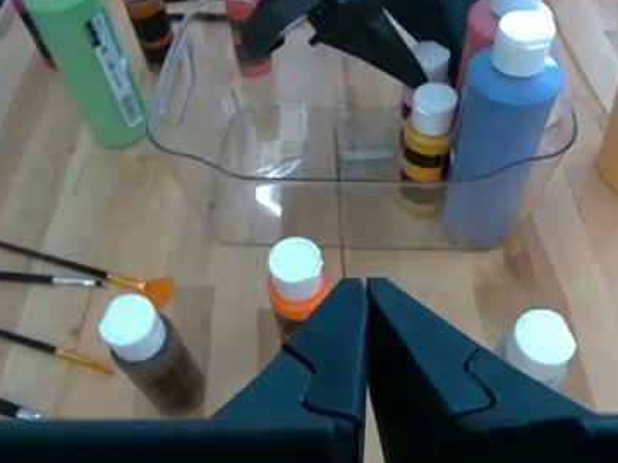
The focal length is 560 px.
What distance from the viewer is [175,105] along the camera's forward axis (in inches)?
14.84

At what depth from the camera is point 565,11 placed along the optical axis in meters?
0.538

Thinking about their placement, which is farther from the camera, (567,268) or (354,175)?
(354,175)

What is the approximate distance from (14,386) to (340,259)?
22.6 centimetres

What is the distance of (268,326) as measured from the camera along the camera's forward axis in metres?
0.370

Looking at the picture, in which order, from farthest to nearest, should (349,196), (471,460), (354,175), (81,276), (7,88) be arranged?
(7,88) → (354,175) → (81,276) → (349,196) → (471,460)

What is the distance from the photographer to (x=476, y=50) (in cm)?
32.2

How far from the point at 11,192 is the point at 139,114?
0.121 meters

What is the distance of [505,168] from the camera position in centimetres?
31.1

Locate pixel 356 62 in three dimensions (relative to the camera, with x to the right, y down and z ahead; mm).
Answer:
(45, -159, 516)

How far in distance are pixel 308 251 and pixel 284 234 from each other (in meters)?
0.112

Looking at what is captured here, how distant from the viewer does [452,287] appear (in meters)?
0.375

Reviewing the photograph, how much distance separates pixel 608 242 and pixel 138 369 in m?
0.319

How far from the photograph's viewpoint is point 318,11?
0.314 m

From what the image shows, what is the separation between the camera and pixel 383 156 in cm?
44.4

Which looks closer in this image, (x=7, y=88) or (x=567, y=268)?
(x=567, y=268)

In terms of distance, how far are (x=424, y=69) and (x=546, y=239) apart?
14.9cm

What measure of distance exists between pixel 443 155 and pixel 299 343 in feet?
1.002

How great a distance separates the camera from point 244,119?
1.588 ft

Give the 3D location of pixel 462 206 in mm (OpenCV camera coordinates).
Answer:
(96, -16, 345)

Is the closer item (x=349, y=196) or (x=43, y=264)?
(x=349, y=196)

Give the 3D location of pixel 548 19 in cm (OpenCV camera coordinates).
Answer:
(11.8, -10.4, 26.6)

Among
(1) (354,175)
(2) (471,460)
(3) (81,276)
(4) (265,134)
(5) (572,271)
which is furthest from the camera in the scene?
(4) (265,134)
